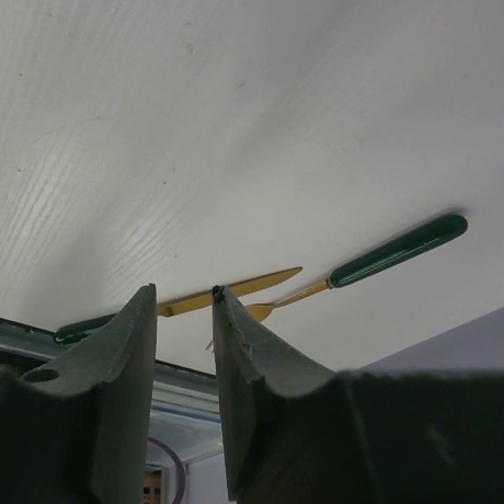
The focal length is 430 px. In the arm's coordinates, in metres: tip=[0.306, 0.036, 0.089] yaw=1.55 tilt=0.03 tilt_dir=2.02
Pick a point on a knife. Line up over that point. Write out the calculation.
Knife: at (71, 333)
Spot straight below the gripper: (180, 150)
Error right in the image ≈ -0.085 m
Error up in the image ≈ -0.172 m
Image right, in the arm's axes = (cos(yaw), sin(yaw)) = (cos(1.55), sin(1.55)) = (0.021, 1.000)
Image up, in the arm's axes = (-sin(yaw), cos(yaw)) = (-1.000, 0.021)
Move = error right × image right + error up × image up = -0.085 × (0.021, 1.000) + (-0.172) × (-1.000, 0.021) = (0.170, -0.089) m
New position = tip + move = (0.306, 0.036) + (0.170, -0.089) = (0.476, -0.053) m
Length of the move = √(0.170² + (-0.089)²) = 0.192 m
Lined up before the move (within 0.02 m)? 0.192 ≥ 0.02, so no
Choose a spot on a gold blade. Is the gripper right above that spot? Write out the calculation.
Gold blade: at (195, 301)
Spot straight below the gripper: (180, 150)
Error right in the image ≈ 0.009 m
Error up in the image ≈ -0.131 m
Image right, in the arm's axes = (cos(yaw), sin(yaw)) = (cos(1.55), sin(1.55)) = (0.021, 1.000)
Image up, in the arm's axes = (-sin(yaw), cos(yaw)) = (-1.000, 0.021)
Move = error right × image right + error up × image up = 0.009 × (0.021, 1.000) + (-0.131) × (-1.000, 0.021) = (0.131, 0.006) m
New position = tip + move = (0.306, 0.036) + (0.131, 0.006) = (0.437, 0.042) m
Length of the move = √(0.131² + 0.006²) = 0.131 m
Lined up (within 0.02 m)? 0.131 ≥ 0.02, so no
